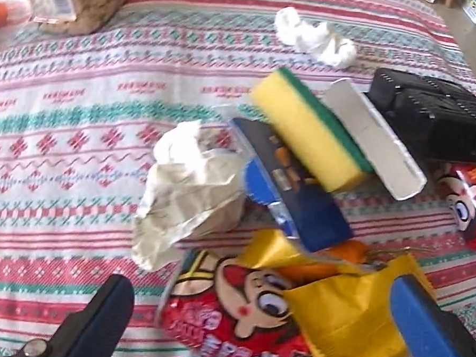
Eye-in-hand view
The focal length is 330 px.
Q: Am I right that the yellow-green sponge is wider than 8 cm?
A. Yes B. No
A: B
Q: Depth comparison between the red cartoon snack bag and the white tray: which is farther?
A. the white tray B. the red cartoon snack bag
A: A
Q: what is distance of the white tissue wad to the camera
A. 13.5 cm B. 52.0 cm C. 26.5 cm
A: C
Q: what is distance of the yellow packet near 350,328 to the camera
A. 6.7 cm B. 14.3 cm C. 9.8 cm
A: B
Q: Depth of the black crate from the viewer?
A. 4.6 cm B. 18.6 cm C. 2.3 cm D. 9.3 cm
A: B
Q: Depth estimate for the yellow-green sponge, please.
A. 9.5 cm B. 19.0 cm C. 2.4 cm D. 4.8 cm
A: B
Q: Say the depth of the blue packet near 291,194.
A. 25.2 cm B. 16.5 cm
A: B
